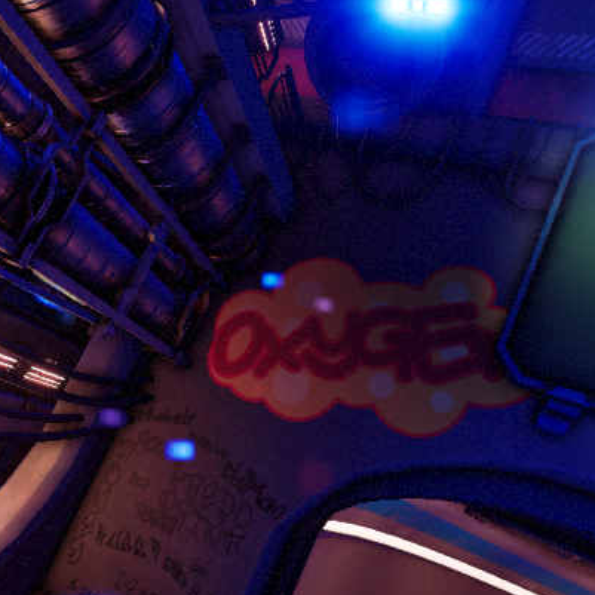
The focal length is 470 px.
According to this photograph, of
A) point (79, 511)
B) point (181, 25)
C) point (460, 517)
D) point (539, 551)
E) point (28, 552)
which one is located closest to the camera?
point (181, 25)

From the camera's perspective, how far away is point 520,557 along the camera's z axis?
32324 millimetres

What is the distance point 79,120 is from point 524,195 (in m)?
9.39

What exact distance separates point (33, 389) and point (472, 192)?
10291 mm

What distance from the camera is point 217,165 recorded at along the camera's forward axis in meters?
9.26

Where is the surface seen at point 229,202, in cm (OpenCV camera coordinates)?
(-148, -192, 1004)

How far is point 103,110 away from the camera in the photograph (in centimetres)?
684

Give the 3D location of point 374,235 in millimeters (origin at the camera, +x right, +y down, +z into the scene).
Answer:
(1743, -1403, 11945)

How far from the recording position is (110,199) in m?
8.85

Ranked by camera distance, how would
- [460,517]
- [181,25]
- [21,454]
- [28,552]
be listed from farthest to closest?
[460,517] > [21,454] > [28,552] > [181,25]

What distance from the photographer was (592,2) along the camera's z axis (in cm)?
1511

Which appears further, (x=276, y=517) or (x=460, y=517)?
(x=460, y=517)

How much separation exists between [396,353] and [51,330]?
31.0 ft

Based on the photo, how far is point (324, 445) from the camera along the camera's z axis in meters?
10.1

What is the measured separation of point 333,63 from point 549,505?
10701mm

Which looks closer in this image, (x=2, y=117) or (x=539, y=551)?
(x=2, y=117)

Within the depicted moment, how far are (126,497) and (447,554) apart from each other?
86.0 feet

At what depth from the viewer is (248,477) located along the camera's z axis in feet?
33.3

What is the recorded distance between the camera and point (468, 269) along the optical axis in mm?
11160

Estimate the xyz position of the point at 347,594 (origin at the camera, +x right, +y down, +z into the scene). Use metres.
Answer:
(2.48, 14.84, 22.64)

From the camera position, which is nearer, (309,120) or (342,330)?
(342,330)

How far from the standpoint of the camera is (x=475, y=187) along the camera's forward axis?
39.1 ft

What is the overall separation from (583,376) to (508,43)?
9.64 metres
